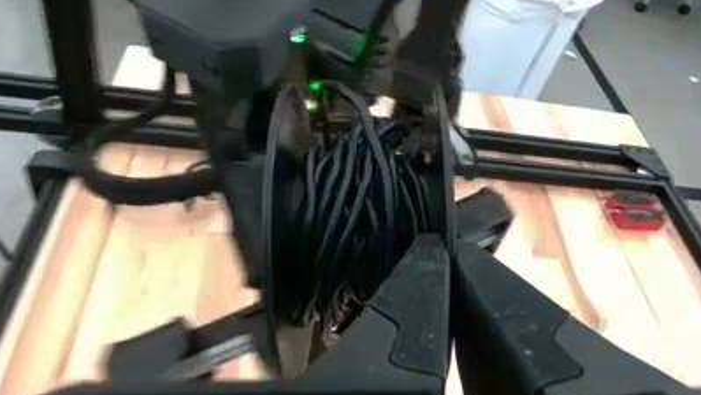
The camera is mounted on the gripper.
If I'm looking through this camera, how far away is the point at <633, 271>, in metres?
Maybe 0.647 metres.
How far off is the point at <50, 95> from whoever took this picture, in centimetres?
Around 65.5 centimetres.
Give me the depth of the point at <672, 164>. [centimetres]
Depth: 218.9 centimetres.
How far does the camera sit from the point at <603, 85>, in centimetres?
Estimated at 250.5 centimetres.
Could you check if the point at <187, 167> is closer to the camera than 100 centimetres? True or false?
true
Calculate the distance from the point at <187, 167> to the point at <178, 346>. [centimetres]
Just about 42.2 centimetres.
